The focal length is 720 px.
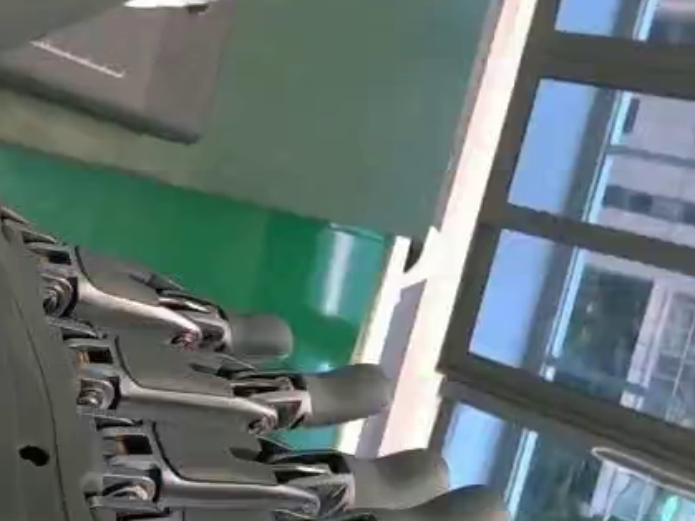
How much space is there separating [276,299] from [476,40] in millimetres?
301

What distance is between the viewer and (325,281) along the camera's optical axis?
2.092 ft

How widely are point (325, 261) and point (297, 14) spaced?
0.243 m

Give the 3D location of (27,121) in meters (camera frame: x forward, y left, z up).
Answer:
(0.311, 0.139, 0.061)

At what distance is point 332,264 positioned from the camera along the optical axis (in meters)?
0.641

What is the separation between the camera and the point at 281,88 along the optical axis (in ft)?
1.457

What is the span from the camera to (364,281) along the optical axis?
0.703 m

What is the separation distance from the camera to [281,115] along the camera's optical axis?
45.2cm

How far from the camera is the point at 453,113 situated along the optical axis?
65.1 centimetres

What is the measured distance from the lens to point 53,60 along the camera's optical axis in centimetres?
27.4

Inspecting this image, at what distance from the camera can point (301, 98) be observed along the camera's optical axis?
18.28 inches

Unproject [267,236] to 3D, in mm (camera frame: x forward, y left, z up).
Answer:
(543, 60, 19)

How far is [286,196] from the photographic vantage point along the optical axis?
483 mm

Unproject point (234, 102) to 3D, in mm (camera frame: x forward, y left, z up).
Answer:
(414, 65, 92)
